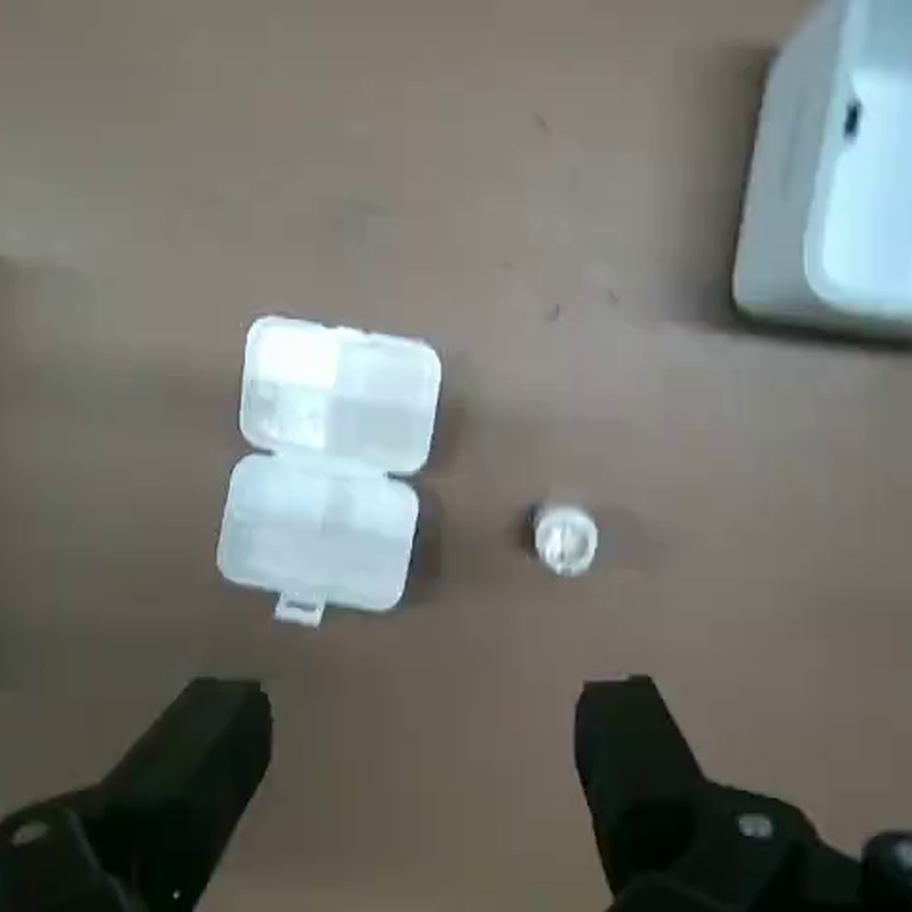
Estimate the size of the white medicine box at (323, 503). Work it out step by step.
Physical size ≈ 16.6 cm
Edges: (306, 624), (348, 329)
Size in pixels = sqrt((348 - 306)^2 + (624 - 329)^2) = 298 px
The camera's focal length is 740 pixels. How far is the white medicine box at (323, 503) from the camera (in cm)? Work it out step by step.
Distance = focal length * physical size / size in pixels = 740 * 16.6 / 298 = 41.2 cm
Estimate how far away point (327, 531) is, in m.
0.426
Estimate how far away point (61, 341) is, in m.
0.432
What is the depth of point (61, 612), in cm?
45.5
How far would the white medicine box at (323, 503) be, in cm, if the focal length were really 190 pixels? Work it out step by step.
Distance = focal length * physical size / size in pixels = 190 * 16.6 / 298 = 10.6 cm
